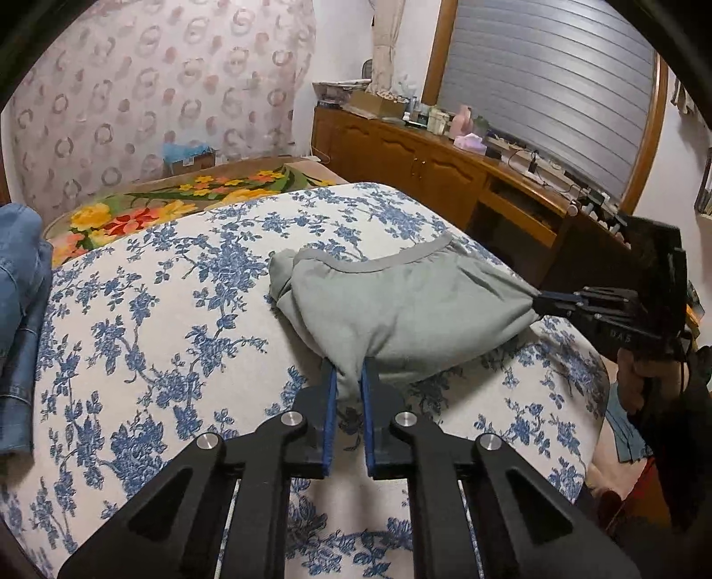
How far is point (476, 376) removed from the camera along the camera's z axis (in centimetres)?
19.1

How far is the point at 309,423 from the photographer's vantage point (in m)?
0.08

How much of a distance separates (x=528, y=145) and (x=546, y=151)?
0.11 metres

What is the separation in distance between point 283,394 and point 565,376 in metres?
0.26

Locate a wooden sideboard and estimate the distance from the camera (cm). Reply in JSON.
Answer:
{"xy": [445, 165], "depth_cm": 119.8}

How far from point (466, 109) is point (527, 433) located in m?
1.61

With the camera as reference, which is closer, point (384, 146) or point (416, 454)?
point (416, 454)

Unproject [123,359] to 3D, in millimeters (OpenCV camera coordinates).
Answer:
(-163, 43, 148)

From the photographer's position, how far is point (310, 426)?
76 mm

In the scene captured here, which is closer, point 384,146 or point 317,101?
point 384,146

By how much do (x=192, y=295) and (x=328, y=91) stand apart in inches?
81.33

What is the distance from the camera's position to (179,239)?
0.827 feet

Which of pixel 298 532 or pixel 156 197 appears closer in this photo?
pixel 298 532

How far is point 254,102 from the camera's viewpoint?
144.4 cm

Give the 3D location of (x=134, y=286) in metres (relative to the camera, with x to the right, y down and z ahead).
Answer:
(-0.196, -0.012, 0.197)

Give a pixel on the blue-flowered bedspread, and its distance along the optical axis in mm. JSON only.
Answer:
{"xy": [169, 312], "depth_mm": 186}

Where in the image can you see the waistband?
(383, 263)

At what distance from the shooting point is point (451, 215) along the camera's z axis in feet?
4.19

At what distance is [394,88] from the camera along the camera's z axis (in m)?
1.50

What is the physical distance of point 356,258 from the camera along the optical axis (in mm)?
270
